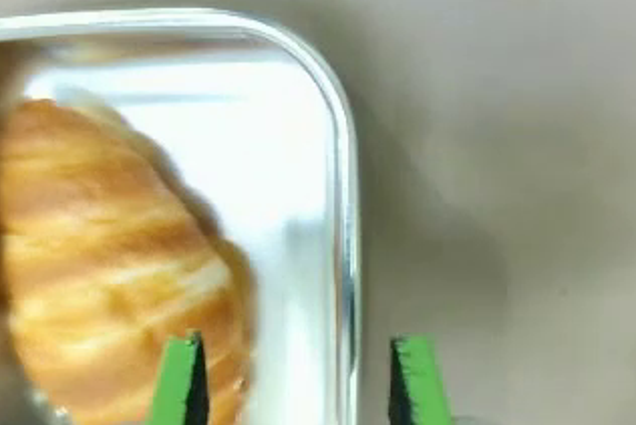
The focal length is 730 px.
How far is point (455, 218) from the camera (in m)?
0.21
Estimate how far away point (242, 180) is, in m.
0.22
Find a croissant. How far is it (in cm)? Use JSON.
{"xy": [113, 270], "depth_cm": 20.0}
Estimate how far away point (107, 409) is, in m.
0.21
